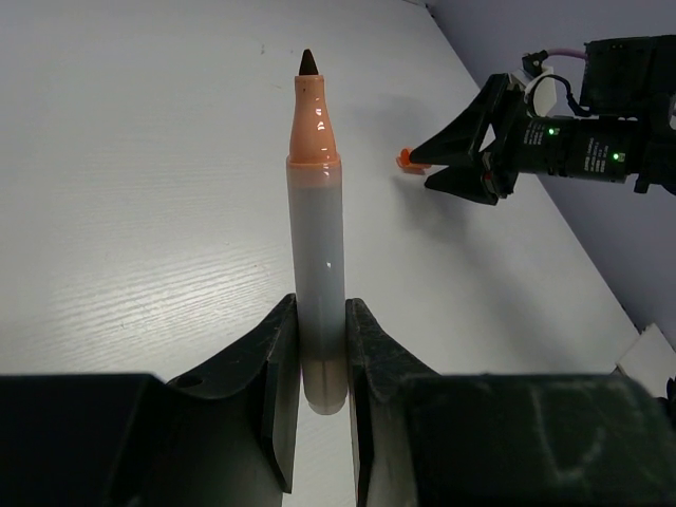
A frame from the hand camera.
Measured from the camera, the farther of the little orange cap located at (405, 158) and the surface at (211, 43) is the little orange cap located at (405, 158).
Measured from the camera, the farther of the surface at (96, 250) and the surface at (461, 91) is the surface at (461, 91).
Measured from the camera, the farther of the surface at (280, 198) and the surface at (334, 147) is the surface at (280, 198).
